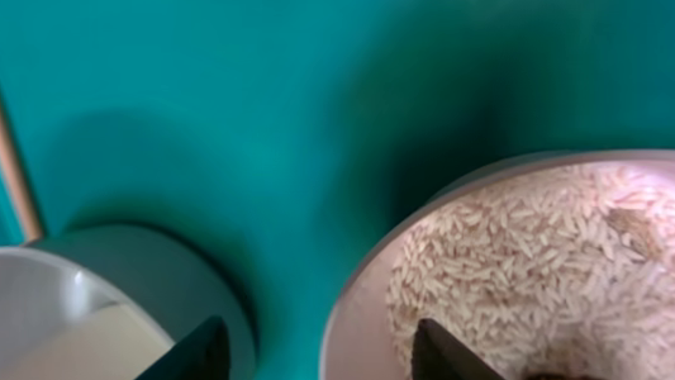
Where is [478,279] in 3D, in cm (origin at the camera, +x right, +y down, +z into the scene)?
(4.1, 2.6, 12.3)

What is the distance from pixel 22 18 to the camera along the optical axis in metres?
0.149

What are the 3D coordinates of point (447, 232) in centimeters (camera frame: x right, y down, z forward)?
(3.3, 1.3, 12.6)

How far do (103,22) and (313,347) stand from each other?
0.478 ft

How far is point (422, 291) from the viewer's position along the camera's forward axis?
0.433 feet

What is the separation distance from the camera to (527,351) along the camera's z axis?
120 millimetres

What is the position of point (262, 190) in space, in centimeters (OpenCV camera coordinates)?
(-2.7, 0.0, 14.7)

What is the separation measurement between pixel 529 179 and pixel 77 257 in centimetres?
13.4

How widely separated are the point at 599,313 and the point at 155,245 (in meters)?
0.145

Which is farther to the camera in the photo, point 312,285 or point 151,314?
point 312,285

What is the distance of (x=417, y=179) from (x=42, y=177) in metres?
0.159

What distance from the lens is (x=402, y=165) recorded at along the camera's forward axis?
0.132 m

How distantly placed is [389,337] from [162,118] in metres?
0.110

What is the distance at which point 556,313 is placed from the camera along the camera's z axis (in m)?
0.115

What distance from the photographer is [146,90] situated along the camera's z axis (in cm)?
14.6

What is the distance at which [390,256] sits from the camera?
0.133 m

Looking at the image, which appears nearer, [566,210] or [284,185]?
[566,210]

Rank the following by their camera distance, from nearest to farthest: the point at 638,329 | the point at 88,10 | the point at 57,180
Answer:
the point at 638,329
the point at 88,10
the point at 57,180

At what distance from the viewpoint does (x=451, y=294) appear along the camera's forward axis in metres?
0.127

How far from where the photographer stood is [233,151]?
14.5cm

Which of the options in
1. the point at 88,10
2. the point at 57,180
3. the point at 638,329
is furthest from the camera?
the point at 57,180

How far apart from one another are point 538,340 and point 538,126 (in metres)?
0.061

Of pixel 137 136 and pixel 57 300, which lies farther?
pixel 57 300
